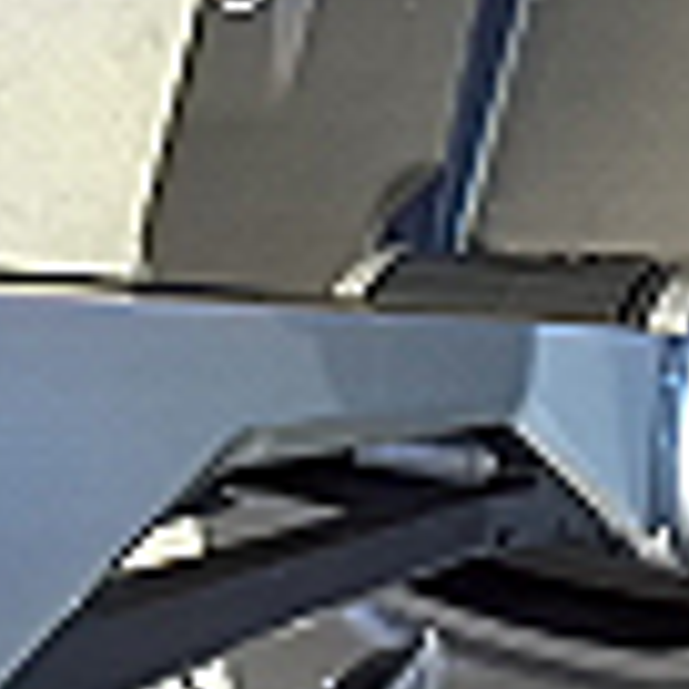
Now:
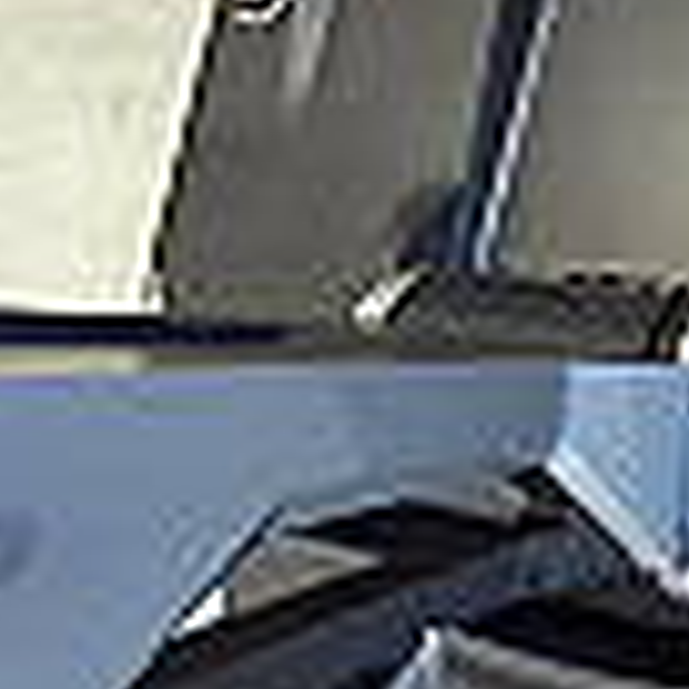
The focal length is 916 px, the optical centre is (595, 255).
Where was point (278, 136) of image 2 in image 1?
[261, 121]
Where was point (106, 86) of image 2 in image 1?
[94, 76]
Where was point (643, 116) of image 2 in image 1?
[621, 98]
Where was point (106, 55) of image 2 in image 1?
[93, 46]
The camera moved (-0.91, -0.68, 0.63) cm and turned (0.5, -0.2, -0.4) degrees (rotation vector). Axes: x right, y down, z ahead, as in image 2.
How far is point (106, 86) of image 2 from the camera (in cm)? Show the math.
In image 1: (94, 76)
Lens distortion: small
With the camera's turn undone = (94, 76) rotated by (-0.5, 0.2, 0.4) degrees = (100, 81)
Disparity in x = 100 - 106 = -6 px, too small to triangulate
Estimated depth: about 103.4 cm
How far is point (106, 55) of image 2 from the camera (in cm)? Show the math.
In image 1: (93, 46)
Lens distortion: small
With the camera's turn undone = (93, 46) rotated by (-0.5, 0.2, 0.4) degrees = (100, 51)
Disparity in x = 100 - 106 = -6 px, too small to triangulate
Estimated depth: about 103.7 cm
